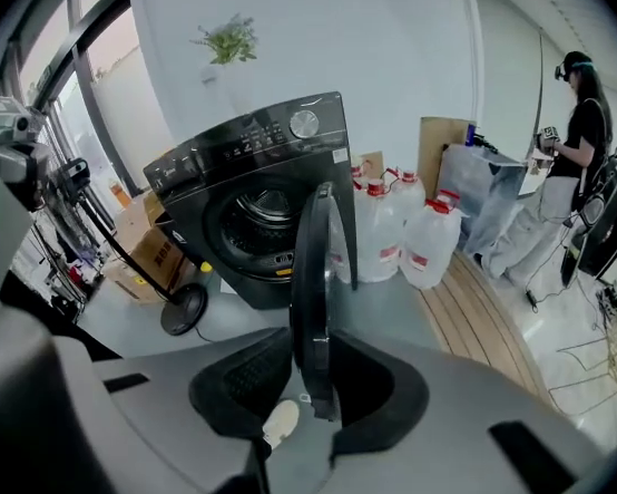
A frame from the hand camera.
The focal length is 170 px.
Which of point (333, 145) and point (206, 110) is at the greater distance from the camera?
point (206, 110)
Find the distance between point (247, 134) and the camera.
about 342 millimeters
Tell me how far it is between point (333, 145) and point (195, 125).
about 1038 millimeters
Who is nearer to the camera, point (398, 221) or point (381, 116)?
point (398, 221)
Point (338, 177) is how far from the camera?
about 446 millimeters
What is the distance between point (338, 177) and point (381, 116), measured point to point?
about 919 millimeters
What depth does the camera see point (195, 125) at?
about 823 millimeters
